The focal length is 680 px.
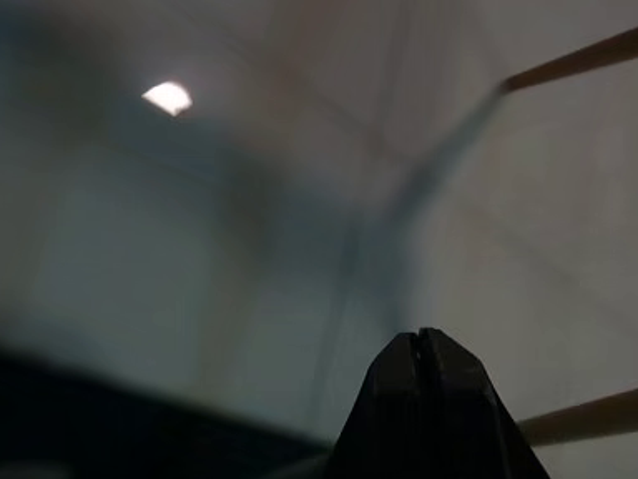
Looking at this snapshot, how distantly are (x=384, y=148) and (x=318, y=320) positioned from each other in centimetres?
27.1

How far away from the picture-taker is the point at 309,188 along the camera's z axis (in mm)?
879

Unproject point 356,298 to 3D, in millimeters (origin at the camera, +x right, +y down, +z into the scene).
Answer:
(51, 79, 887)

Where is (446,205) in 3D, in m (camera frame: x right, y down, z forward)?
(0.197, -0.050, 1.036)

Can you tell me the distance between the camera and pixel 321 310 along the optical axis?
0.851 metres

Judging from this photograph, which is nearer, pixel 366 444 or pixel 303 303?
pixel 366 444

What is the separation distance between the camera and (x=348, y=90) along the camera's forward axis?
3.057 ft

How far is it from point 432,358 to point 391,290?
84.4 cm

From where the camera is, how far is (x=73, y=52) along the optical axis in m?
0.807

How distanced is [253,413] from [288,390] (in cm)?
5.1

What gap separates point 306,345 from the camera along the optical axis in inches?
33.15

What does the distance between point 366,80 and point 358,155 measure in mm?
112

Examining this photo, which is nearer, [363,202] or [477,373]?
[477,373]

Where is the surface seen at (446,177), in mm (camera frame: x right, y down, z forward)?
(200, -94, 1049)

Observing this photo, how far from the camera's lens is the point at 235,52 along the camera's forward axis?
2.763ft

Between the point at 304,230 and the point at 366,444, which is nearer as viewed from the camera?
the point at 366,444

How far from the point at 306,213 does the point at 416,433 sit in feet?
2.633

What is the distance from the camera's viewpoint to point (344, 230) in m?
0.908

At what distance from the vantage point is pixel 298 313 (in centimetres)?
83.7

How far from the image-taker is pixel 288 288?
32.80 inches

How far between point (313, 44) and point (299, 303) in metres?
0.339
